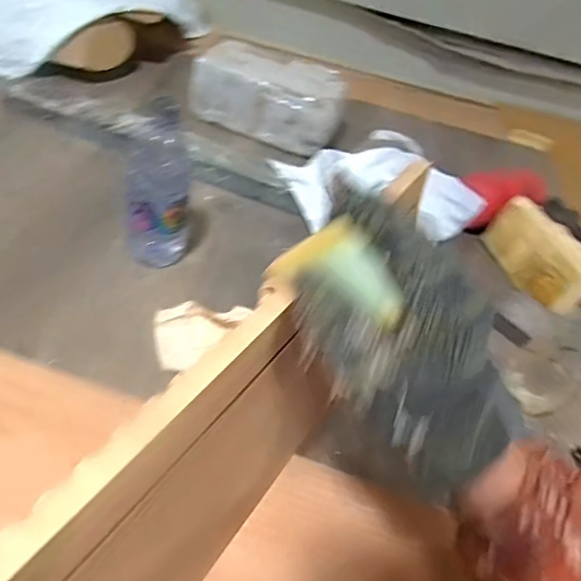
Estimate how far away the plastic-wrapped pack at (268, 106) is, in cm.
81.0
